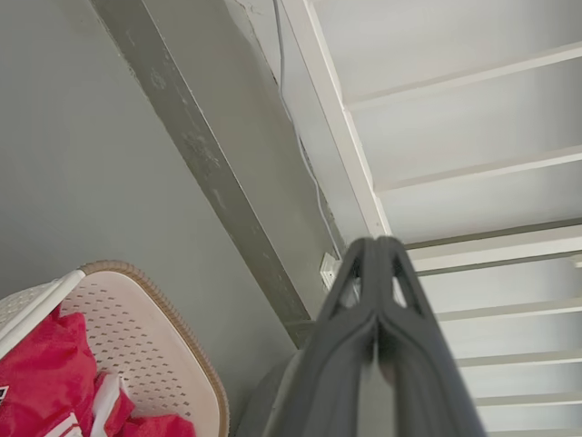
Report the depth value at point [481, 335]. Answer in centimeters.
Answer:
116.9
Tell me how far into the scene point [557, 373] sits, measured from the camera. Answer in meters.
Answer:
1.133
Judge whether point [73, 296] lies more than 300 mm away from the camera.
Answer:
yes
